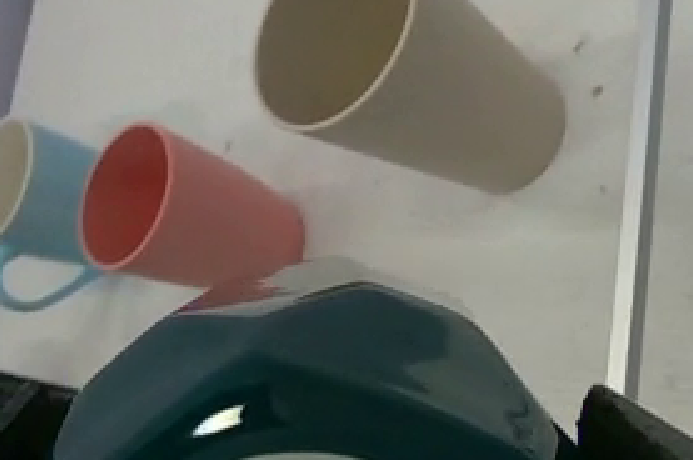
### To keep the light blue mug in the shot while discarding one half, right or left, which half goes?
right

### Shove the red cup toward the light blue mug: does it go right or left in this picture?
left

